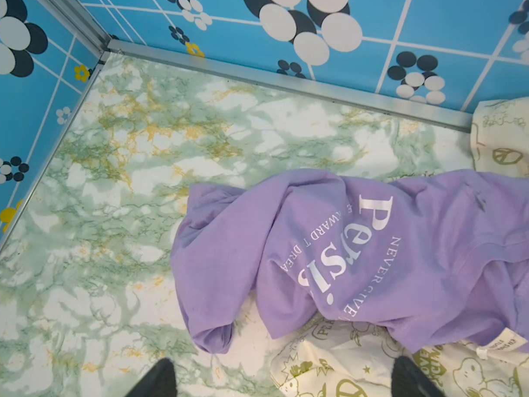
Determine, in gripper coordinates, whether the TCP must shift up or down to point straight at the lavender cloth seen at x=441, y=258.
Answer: down
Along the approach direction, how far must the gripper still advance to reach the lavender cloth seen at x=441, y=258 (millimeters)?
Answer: ~163 mm
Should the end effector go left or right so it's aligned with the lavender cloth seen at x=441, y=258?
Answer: right
